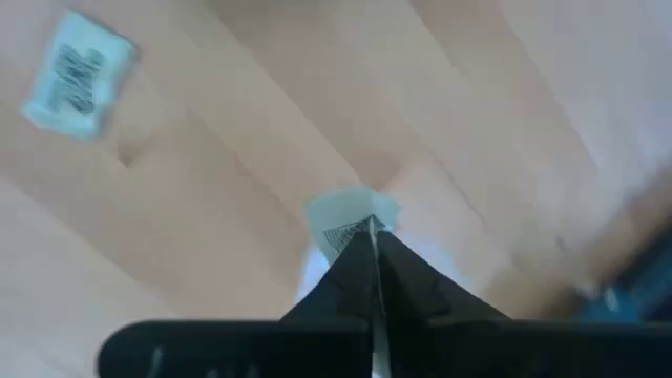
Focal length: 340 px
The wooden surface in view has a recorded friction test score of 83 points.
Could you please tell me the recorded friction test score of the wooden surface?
The wooden surface's recorded friction test score is 83 points.
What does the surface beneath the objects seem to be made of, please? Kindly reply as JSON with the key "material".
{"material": "wood"}
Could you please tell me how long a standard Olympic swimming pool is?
A standard Olympic swimming pool is 50 metres long.
From where the camera stands, is pixel (524, 135) or pixel (59, 116) closer? Reply in plain English.
Pixel (59, 116).
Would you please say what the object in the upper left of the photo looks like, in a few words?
A small, pale blue-green packet
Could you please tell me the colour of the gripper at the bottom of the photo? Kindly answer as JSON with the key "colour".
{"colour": "black"}
